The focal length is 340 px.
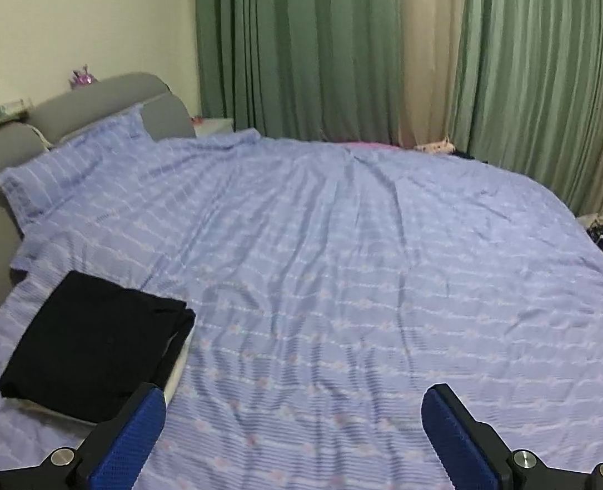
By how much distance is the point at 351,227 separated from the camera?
0.872 m

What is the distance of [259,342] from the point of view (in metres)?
0.578

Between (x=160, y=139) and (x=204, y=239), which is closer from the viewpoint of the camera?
(x=204, y=239)

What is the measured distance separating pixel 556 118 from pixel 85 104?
8.942 ft

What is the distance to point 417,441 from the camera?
1.374 ft

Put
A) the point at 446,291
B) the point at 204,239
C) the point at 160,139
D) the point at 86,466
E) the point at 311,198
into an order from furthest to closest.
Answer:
the point at 160,139 → the point at 311,198 → the point at 204,239 → the point at 446,291 → the point at 86,466

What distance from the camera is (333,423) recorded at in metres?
0.454

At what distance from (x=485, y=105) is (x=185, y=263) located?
2.119m

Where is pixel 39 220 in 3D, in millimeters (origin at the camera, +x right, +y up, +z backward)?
(-719, 94, -748)

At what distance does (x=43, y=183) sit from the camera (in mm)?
773

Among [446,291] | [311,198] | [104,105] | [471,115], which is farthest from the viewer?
[471,115]

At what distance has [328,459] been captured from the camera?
0.407 m

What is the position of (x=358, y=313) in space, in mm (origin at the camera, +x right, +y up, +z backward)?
(107, -127, -631)

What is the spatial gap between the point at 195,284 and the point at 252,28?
1958 mm

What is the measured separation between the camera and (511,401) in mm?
459

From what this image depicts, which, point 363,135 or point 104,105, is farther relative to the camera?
point 363,135

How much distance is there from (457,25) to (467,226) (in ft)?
5.360

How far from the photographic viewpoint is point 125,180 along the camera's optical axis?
2.855 ft

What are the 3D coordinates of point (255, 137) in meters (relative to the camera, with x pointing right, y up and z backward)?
(-0.222, 0.532, -1.623)

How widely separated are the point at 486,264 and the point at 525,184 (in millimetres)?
913

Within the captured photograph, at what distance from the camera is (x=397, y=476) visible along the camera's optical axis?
0.376 metres

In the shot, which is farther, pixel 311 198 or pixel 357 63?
pixel 357 63

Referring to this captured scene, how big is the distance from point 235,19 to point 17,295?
2085 mm
